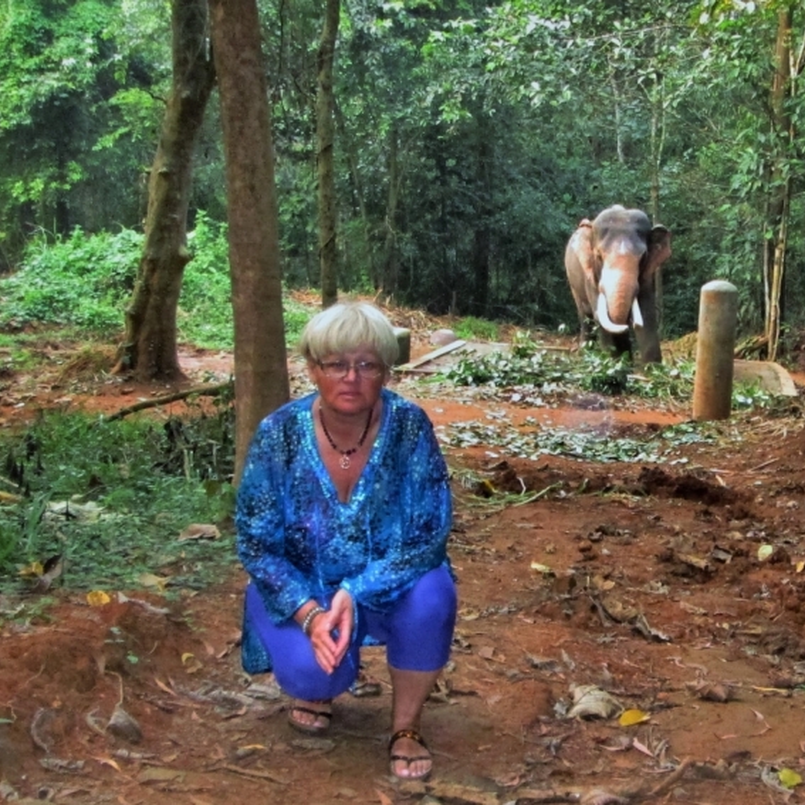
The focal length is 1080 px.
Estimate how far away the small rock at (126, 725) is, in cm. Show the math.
Endpoints: (112, 712), (140, 740)
Actual span ≈ 11.3 cm
Span in pixels = √((140 - 112)² + (740 - 712)²) = 40 px
Distance = focal length · actual span / span in pixels = 1080 · 11.3 / 40 = 305.1 cm
